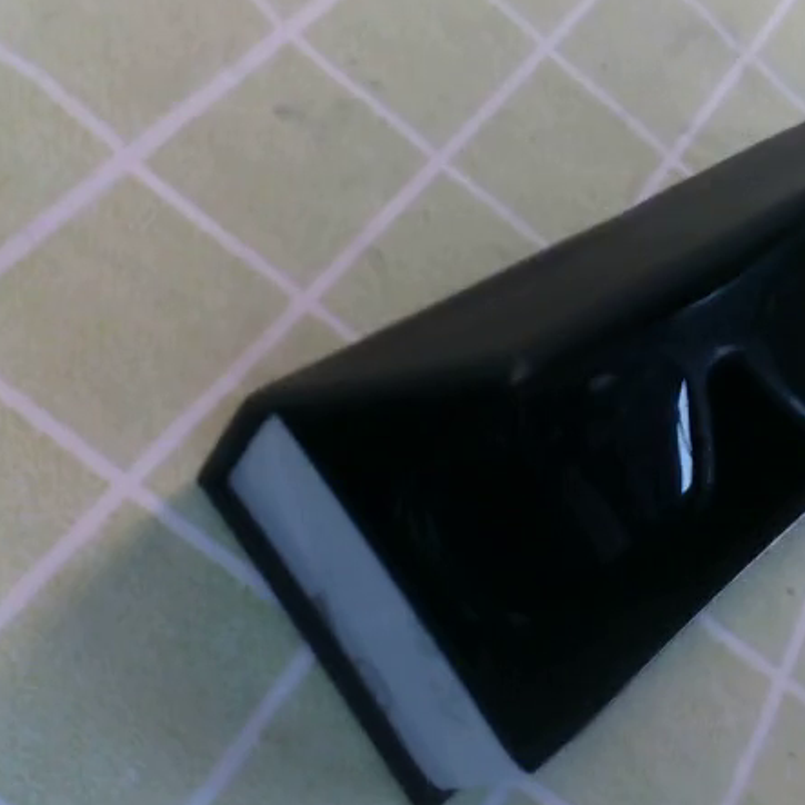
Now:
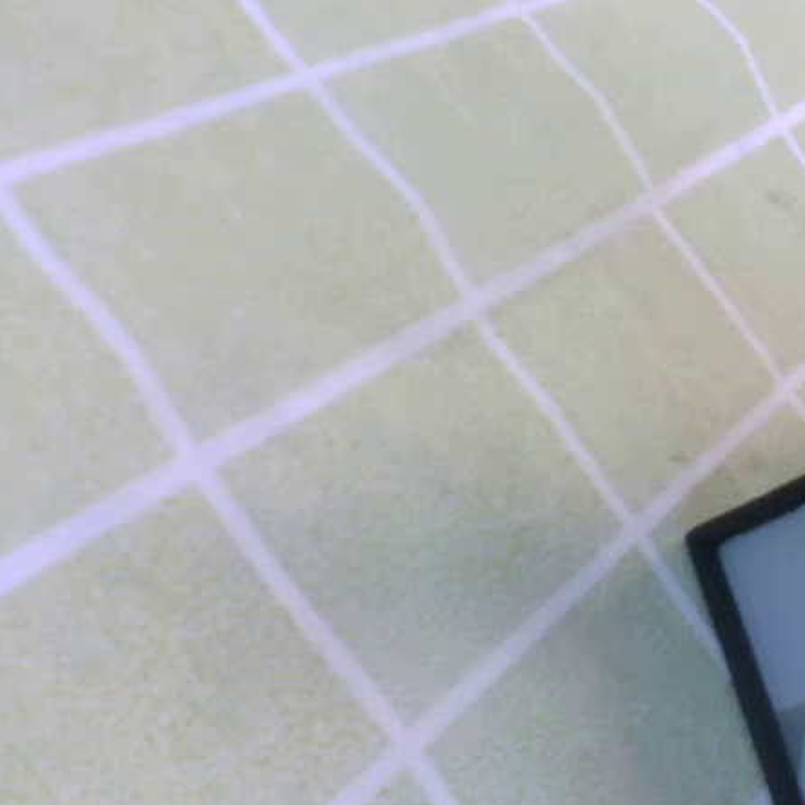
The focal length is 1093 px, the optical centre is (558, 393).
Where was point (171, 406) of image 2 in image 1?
out of view
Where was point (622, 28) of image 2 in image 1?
out of view
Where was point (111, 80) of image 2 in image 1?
out of view
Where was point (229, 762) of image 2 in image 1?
out of view
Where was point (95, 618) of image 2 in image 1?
out of view
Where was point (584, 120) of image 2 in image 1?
[39, 103]
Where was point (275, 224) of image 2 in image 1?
out of view
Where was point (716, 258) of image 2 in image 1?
[216, 196]
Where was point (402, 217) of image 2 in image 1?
out of view
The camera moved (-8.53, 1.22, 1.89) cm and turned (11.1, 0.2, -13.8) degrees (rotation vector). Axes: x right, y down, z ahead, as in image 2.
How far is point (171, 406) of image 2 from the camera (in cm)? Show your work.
In image 1: out of view, so can't triangulate
Depth by eye: about 12.4 cm
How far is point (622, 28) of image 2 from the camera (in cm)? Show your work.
In image 1: out of view, so can't triangulate
Depth by eye: about 19.9 cm
